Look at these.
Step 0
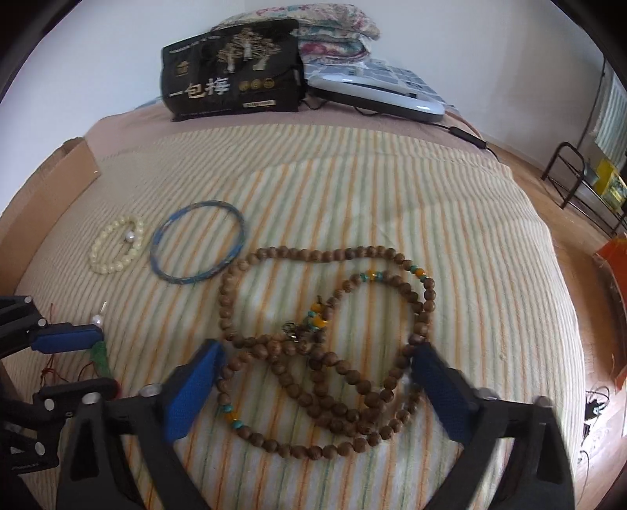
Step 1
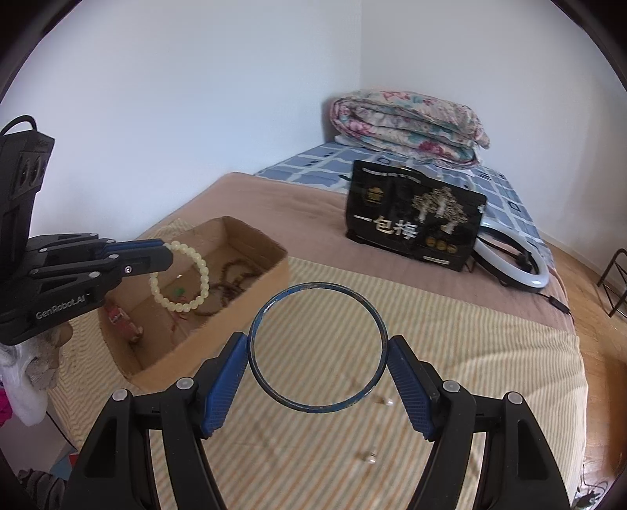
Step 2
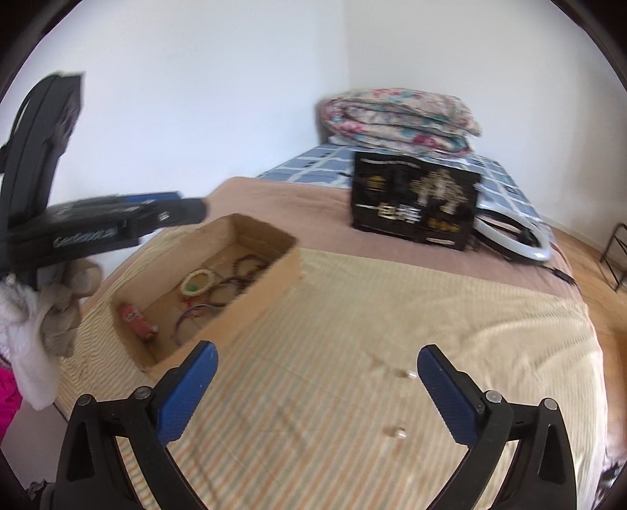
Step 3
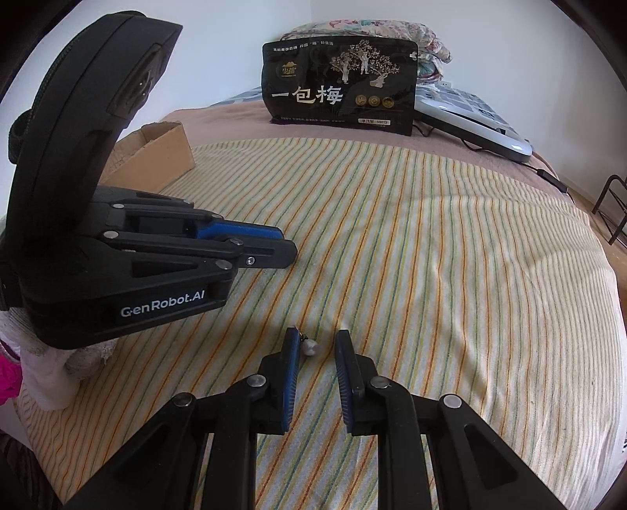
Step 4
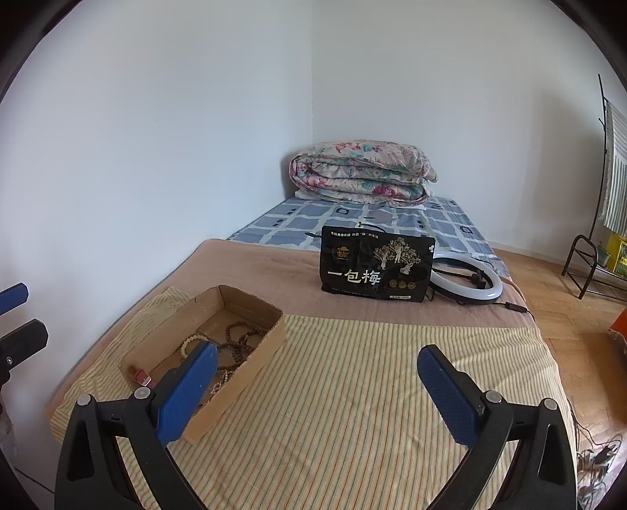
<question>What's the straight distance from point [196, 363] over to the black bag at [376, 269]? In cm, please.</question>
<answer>About 44.3 centimetres.</answer>
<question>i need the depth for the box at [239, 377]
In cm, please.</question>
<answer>Roughly 29.8 centimetres from the viewpoint.</answer>
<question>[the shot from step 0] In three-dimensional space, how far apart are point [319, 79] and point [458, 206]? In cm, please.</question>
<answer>About 31.3 centimetres apart.</answer>
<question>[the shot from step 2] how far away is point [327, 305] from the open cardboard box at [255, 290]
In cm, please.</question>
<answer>They're about 9.9 centimetres apart.</answer>
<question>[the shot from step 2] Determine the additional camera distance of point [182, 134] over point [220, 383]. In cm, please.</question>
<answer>Close to 24.3 centimetres.</answer>
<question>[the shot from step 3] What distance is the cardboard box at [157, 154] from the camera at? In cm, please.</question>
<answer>20.3 centimetres or so.</answer>
